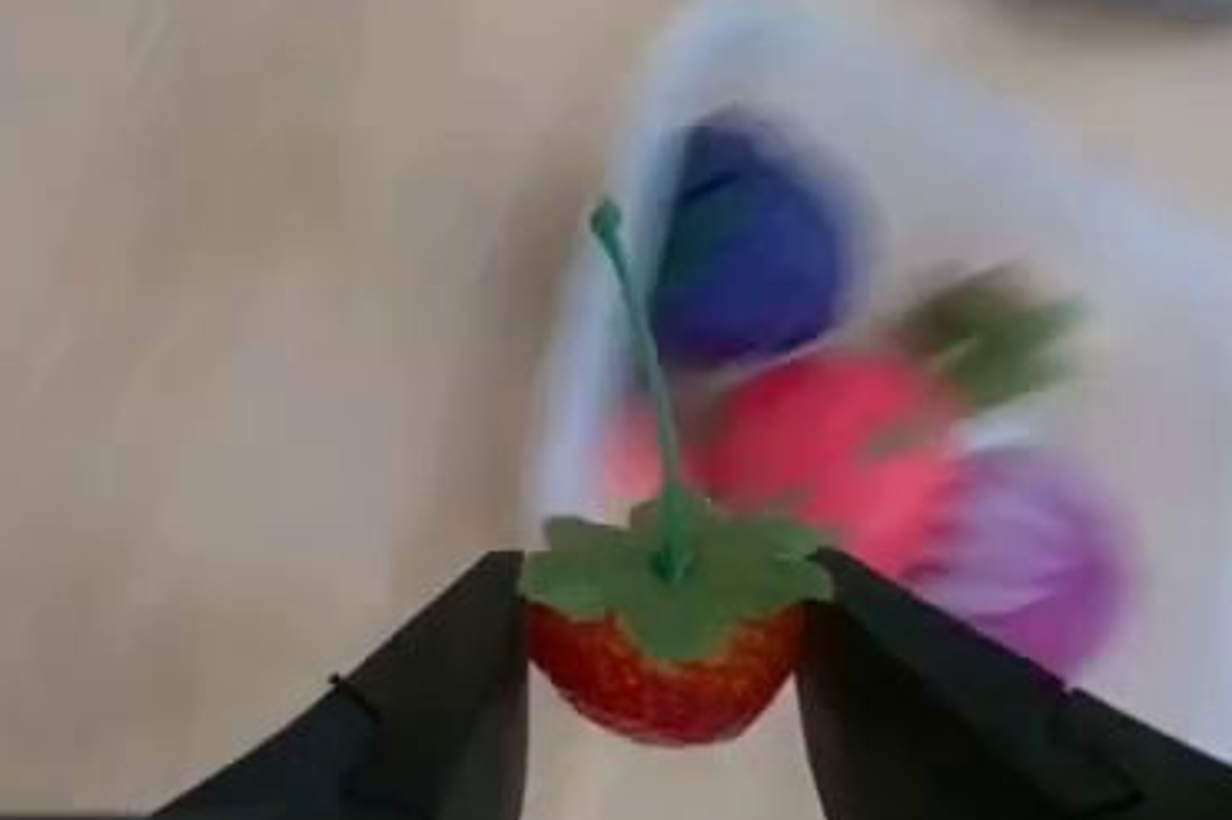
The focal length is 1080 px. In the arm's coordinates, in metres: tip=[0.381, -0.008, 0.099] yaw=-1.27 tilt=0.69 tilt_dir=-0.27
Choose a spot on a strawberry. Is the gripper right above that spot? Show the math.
Strawberry: at (662, 642)
Going straight down, the gripper lands at: (658, 594)
Offset right in the picture ≈ -0.009 m
Offset up in the picture ≈ -0.005 m
Picture right, in the arm's axes = (cos(yaw), sin(yaw)) = (cos(-1.27), sin(-1.27)) = (0.296, -0.955)
Picture up, in the arm's axes = (-sin(yaw), cos(yaw)) = (0.955, 0.296)
Move = offset right × picture right + offset up × picture up = -0.009 × (0.296, -0.955) + (-0.005) × (0.955, 0.296) = (-0.007, 0.007) m
Goal = tip + move = (0.381, -0.008) + (-0.007, 0.007) = (0.374, -0.001) m
Length of the move = √((-0.007)² + 0.007²) = 0.010 m
Lined up (within 0.02 m)? 0.010 < 0.02, so yes
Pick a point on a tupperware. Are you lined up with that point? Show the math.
Tupperware: at (1217, 522)
Going straight down, the gripper lands at: (658, 594)
Offset right in the picture ≈ 0.250 m
Offset up in the picture ≈ 0.028 m
Picture right, in the arm's axes = (cos(yaw), sin(yaw)) = (cos(-1.27), sin(-1.27)) = (0.296, -0.955)
Picture up, in the arm's axes = (-sin(yaw), cos(yaw)) = (0.955, 0.296)
Move = offset right × picture right + offset up × picture up = 0.250 × (0.296, -0.955) + 0.028 × (0.955, 0.296) = (0.101, -0.230) m
Goal = tip + move = (0.381, -0.008) + (0.101, -0.230) = (0.482, -0.238) m
Length of the move = √(0.101² + (-0.230)²) = 0.251 m
Lined up (within 0.02 m)? 0.251 ≥ 0.02, so no
